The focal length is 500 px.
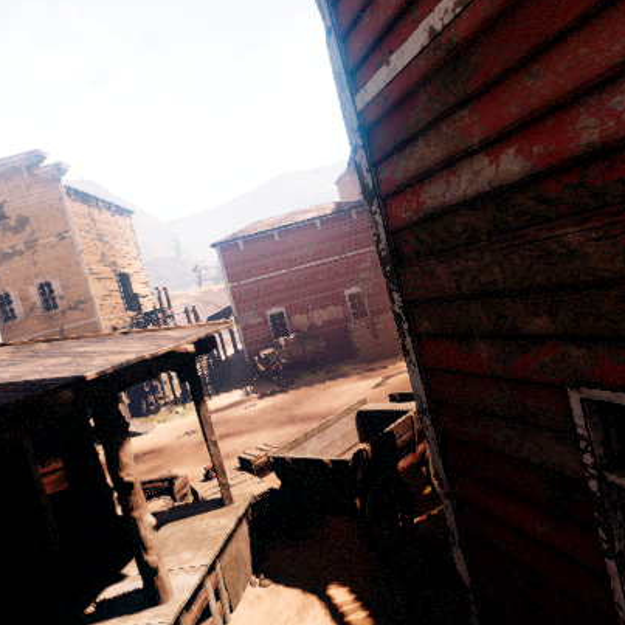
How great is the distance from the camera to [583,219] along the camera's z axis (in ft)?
5.98

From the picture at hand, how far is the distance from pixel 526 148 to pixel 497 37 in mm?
447

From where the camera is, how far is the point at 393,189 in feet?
9.61

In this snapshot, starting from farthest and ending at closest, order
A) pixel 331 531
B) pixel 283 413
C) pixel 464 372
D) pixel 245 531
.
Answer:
pixel 283 413 → pixel 331 531 → pixel 245 531 → pixel 464 372

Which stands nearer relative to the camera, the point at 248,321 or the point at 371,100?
the point at 371,100

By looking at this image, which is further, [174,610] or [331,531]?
[331,531]

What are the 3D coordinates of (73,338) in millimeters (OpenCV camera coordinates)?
(-3234, 368, 6680)

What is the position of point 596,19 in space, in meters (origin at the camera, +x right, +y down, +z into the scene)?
(0.90, -0.93, 1.60)

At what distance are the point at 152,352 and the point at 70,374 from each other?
1206 mm

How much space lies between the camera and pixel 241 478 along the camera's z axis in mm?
9300

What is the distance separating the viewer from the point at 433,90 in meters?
2.39

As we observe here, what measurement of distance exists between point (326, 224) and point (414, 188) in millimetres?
21785

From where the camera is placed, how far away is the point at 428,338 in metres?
3.02

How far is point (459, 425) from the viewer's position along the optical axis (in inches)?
115

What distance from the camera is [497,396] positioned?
8.33 feet

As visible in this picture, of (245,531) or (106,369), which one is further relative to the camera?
(245,531)

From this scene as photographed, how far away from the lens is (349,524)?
827cm

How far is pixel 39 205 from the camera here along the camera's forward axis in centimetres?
2237

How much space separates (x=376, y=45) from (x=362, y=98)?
1.02 feet

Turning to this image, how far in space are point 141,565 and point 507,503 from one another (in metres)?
4.38

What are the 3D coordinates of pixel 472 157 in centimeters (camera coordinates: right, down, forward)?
(73, -70, 227)

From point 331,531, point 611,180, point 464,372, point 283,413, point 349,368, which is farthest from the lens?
point 349,368

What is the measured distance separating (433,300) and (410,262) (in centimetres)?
28
